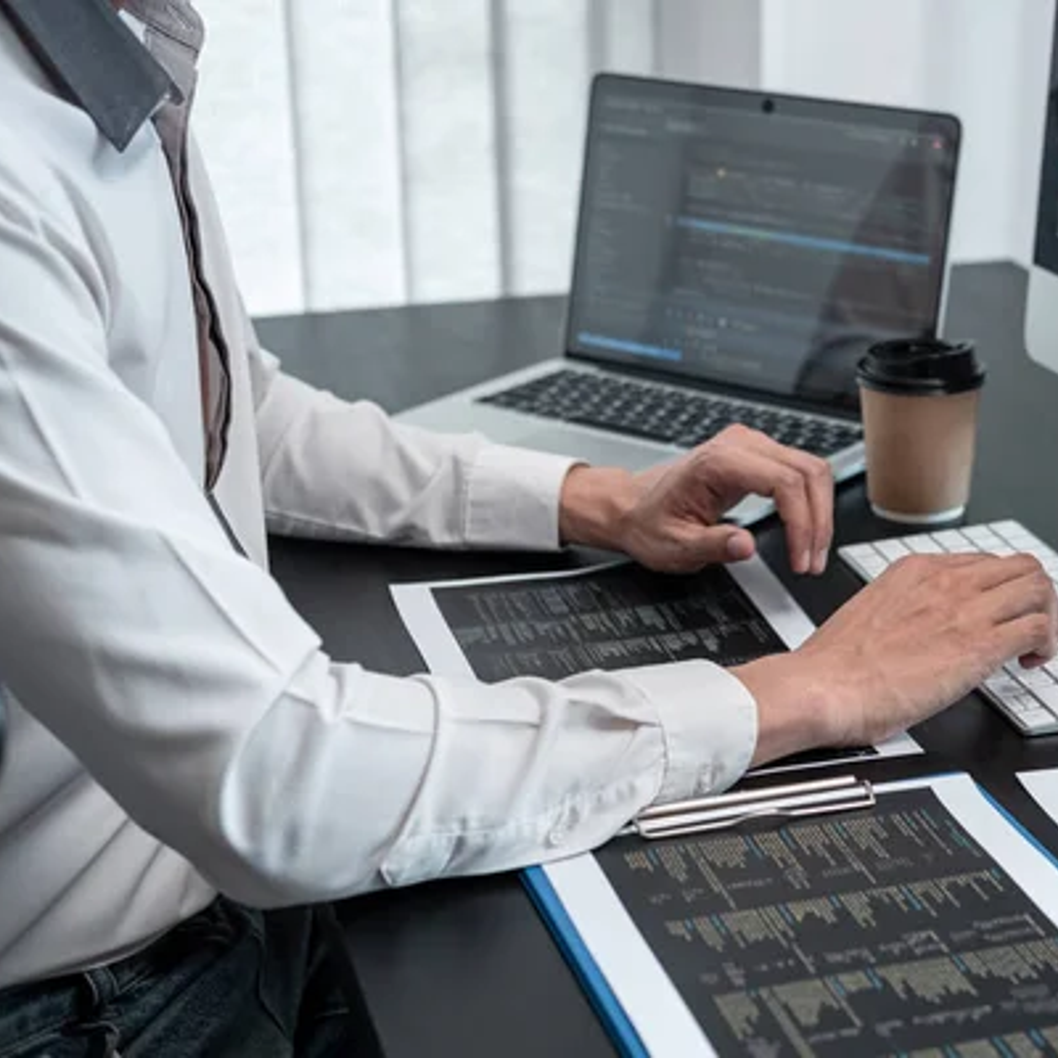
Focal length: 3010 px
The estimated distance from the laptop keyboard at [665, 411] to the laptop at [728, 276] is 0.11m.
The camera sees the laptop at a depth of 2.15m.
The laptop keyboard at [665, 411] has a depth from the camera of 2.12m.
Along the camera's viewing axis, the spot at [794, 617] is 1.81m out.
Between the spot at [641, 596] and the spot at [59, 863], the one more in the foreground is the spot at [59, 863].
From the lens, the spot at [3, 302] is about 1.44m away.
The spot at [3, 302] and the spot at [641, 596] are 0.52m apart.
